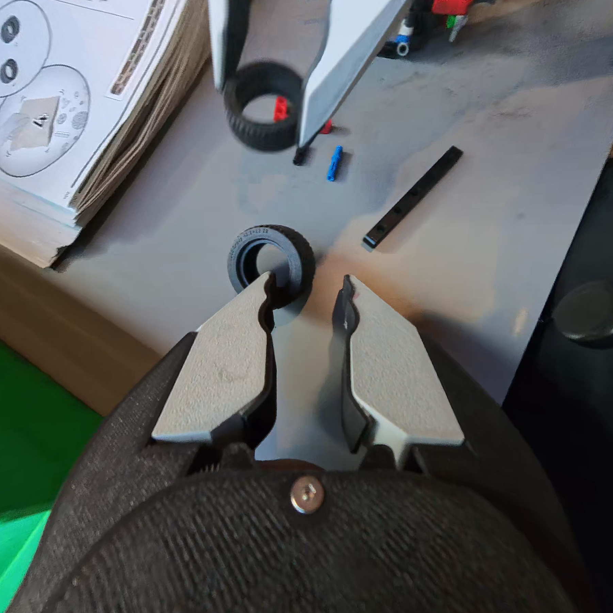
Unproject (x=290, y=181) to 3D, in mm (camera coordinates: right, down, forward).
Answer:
(-10, -82, 182)

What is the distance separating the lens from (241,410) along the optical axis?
0.069 m

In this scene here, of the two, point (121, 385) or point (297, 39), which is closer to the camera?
point (121, 385)

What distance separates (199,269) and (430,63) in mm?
220

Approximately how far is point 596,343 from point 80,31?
1.167 feet

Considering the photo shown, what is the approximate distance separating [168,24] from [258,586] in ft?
0.885

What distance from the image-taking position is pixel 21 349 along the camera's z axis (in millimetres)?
168

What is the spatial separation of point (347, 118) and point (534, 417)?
211 mm

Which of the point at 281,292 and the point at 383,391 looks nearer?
the point at 383,391

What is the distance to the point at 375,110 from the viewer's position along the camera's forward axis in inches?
7.46

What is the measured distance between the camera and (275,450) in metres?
0.146

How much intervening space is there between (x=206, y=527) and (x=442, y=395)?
0.196 ft

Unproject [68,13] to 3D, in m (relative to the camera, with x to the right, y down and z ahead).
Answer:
(-0.166, -0.205, 0.192)

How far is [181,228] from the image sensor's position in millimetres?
179

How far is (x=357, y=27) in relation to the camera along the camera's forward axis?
97 mm

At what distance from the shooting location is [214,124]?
7.72 inches

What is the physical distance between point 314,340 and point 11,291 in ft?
0.639

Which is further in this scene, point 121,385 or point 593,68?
point 593,68

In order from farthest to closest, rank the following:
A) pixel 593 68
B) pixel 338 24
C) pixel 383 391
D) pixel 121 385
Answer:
pixel 593 68 > pixel 121 385 > pixel 338 24 > pixel 383 391

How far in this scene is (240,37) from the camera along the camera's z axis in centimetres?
12.2

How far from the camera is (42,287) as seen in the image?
0.177 meters

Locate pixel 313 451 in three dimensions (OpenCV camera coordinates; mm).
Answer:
(4, 76, 145)

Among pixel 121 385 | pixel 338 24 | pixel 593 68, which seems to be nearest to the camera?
pixel 338 24
